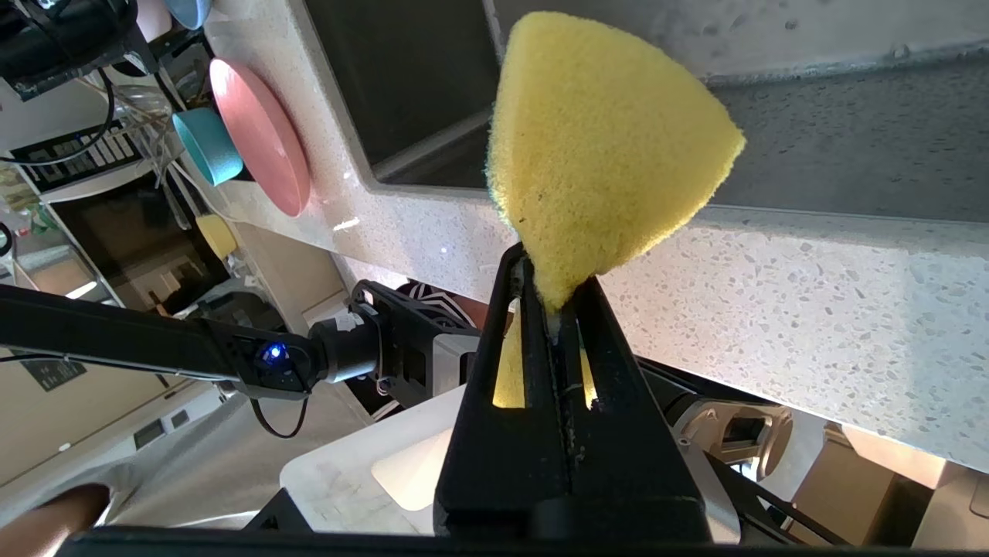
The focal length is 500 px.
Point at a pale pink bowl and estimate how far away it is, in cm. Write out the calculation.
Pixel: (256, 121)
Edges: (221, 60), (304, 207)
Size in the image = √((304 - 221)² + (207 - 60)²) = 169 px
Real size ≈ 19.5 cm
Distance from the camera = focal length · real size / size in the image = 500 · 19.5 / 169 = 57.7 cm
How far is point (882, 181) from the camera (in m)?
0.221
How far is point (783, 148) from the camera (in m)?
0.283
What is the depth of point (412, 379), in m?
0.693
